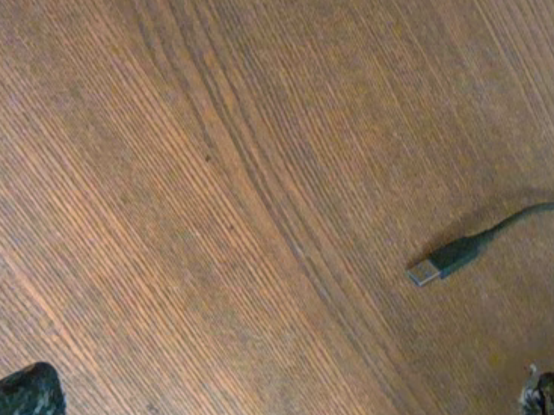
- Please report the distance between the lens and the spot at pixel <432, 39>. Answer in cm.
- ~26.7 centimeters.
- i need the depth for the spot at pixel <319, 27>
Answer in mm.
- ~252 millimeters.
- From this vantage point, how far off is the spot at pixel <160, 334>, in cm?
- ~23.4 centimeters.
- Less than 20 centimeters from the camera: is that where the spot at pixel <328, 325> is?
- No.
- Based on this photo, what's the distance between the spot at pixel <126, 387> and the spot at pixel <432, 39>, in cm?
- ~23.8 centimeters.
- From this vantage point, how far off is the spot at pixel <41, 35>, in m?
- ~0.223 meters.
